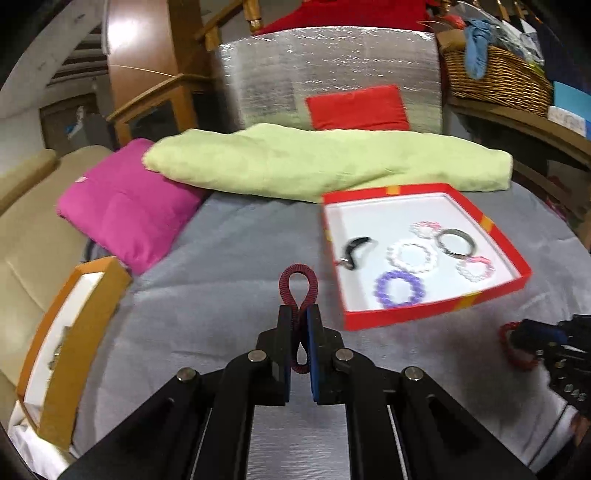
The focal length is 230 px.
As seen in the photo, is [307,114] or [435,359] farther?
[307,114]

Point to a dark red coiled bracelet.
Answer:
(297, 287)

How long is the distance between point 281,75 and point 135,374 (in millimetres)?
1079

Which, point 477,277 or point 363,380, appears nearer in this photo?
point 363,380

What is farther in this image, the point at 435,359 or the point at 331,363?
the point at 435,359

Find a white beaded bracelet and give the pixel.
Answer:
[413, 257]

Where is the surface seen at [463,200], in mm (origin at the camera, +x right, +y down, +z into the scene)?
(309, -97, 323)

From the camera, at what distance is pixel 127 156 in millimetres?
441

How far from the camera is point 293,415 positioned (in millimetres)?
156

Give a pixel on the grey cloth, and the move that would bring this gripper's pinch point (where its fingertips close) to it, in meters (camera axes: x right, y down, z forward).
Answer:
(222,296), offset (-0.094, 0.021, 0.151)

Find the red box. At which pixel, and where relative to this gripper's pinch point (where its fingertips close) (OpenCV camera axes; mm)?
(429, 309), offset (133, 21, 62)

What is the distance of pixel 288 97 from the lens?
0.82m

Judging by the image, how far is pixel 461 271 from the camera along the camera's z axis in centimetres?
23.2

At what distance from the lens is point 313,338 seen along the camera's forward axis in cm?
9.0

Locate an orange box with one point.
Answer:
(81, 333)

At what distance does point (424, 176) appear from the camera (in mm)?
395

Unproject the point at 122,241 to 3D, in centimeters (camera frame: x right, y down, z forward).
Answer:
(-33.8, -2.3, 34.9)

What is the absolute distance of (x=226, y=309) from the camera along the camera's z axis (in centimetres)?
26.2

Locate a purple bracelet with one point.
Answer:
[400,289]

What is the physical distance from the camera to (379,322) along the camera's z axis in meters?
0.20

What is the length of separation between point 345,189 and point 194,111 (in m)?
0.74

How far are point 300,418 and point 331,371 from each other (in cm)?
12.3

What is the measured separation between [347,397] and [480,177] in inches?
22.00
